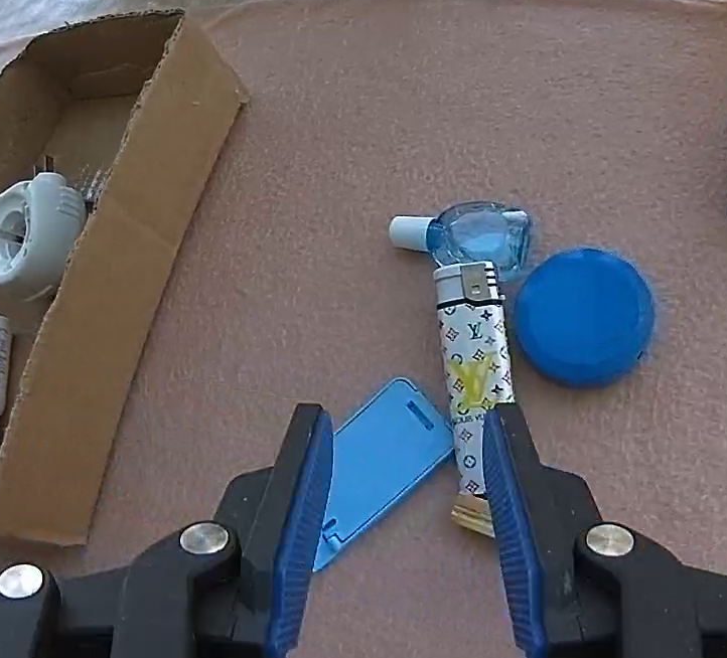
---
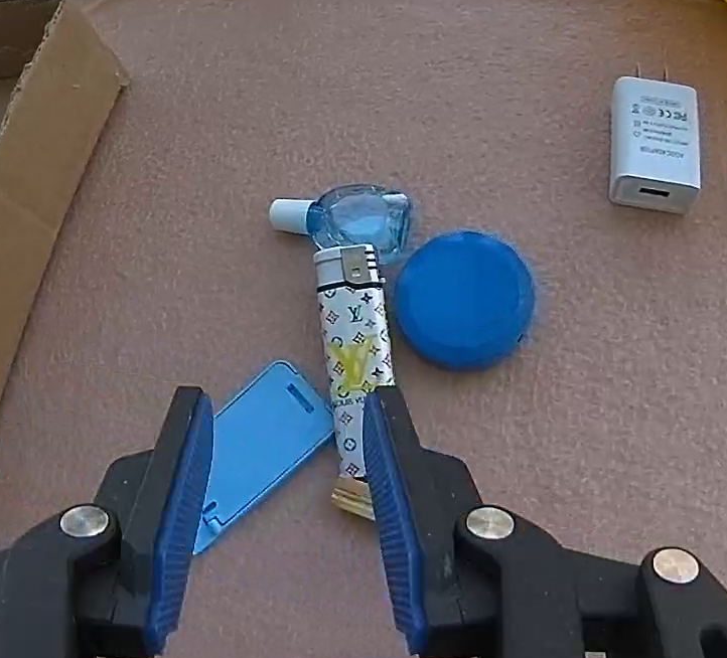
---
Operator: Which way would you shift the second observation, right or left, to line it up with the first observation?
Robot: Right.
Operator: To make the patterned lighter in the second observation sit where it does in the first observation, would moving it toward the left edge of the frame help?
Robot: No.
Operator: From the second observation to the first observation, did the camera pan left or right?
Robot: Left.
